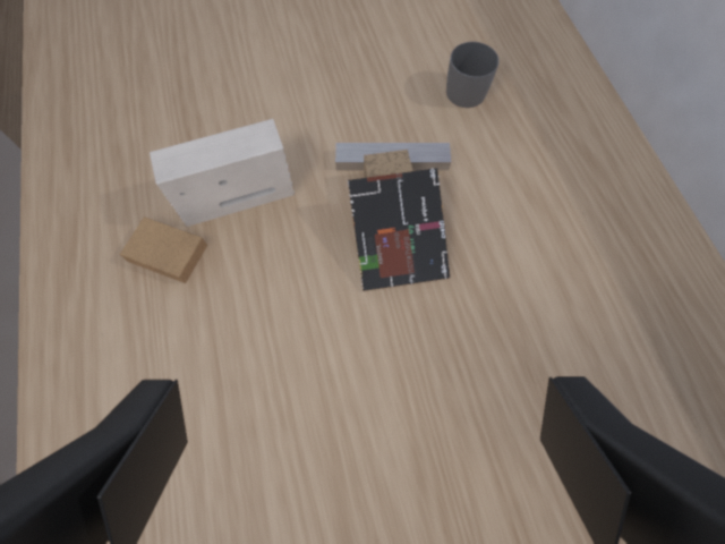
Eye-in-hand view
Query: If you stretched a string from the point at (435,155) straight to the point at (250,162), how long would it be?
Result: About 0.176 metres
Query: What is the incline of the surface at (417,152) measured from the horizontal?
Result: About 0°
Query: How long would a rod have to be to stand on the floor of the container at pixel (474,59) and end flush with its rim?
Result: About 0.039 metres
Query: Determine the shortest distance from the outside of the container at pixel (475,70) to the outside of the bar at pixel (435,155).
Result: About 0.058 metres
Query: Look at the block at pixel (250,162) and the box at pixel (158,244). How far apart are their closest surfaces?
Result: About 0.011 metres
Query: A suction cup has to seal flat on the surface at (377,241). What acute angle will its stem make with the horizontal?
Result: About 60°
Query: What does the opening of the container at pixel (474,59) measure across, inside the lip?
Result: About 0.046 metres
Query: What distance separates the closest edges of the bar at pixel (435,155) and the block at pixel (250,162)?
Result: About 0.046 metres
